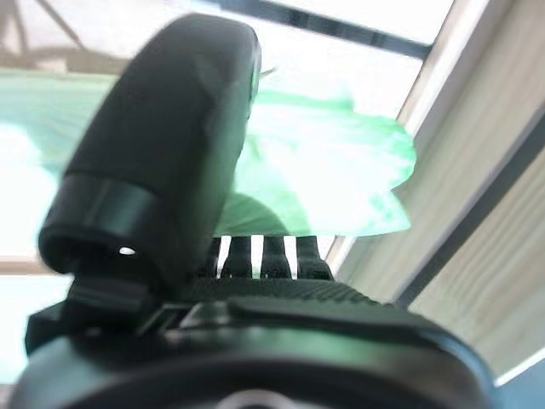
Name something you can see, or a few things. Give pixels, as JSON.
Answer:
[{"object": "blurred green leaf", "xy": [341, 162]}]

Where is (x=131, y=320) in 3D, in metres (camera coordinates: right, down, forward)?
(-0.023, 0.022, 0.049)

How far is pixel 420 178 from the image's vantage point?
6.99 inches

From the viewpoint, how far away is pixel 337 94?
161mm

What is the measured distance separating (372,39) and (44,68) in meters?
0.183

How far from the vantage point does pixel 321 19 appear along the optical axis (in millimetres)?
141

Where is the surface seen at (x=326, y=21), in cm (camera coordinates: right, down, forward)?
(4.2, -10.3, 14.2)

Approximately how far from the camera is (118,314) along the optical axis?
0.049 m

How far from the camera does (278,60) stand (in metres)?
0.150

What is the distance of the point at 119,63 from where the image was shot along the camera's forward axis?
0.452 feet

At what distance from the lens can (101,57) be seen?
0.445ft

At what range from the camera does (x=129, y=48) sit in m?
0.136
